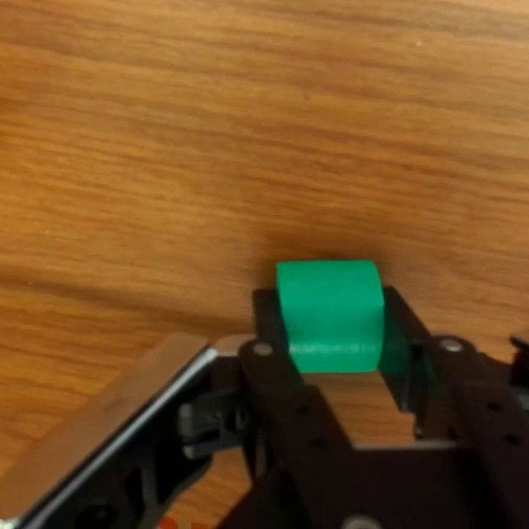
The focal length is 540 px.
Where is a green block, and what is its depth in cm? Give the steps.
Pixel: (330, 289)
Edge pixels: (330, 261), (332, 372)
Size in pixels = sqrt((332 - 330)^2 + (372 - 261)^2) = 111 px
Physical size ≈ 3.4 cm
Depth = focal length * physical size / size in pixels = 540 * 3.4 / 111 = 16.5 cm
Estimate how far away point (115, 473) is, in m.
0.089
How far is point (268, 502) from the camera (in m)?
0.084
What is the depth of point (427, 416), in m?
0.122
